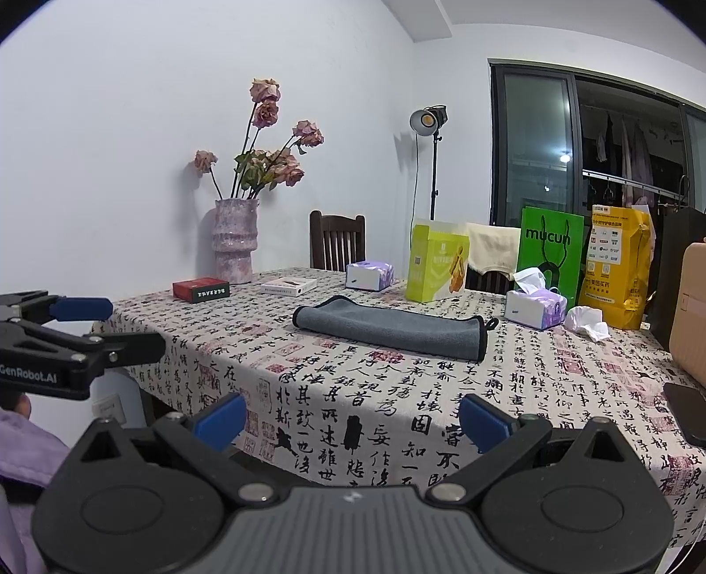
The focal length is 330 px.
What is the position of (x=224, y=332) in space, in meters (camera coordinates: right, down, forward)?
(-0.211, 0.024, 0.501)

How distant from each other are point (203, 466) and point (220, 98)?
3.625 ft

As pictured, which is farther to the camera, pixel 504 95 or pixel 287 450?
pixel 504 95

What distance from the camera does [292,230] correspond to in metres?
1.272

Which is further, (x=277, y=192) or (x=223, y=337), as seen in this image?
(x=277, y=192)

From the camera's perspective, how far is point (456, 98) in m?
1.973

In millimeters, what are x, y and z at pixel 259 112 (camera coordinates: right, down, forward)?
(-237, -506, 670)

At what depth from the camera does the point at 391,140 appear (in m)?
1.908

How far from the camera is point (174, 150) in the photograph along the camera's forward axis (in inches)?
28.51

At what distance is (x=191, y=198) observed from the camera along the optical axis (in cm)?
82.3

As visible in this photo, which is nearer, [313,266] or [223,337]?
[223,337]

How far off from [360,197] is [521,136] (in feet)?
4.672

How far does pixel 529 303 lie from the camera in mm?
617

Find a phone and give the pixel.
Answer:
[689, 413]

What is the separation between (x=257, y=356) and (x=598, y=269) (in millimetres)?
848

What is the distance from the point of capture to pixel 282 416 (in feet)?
1.231

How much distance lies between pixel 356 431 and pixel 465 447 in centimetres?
11.2

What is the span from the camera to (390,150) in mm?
1919
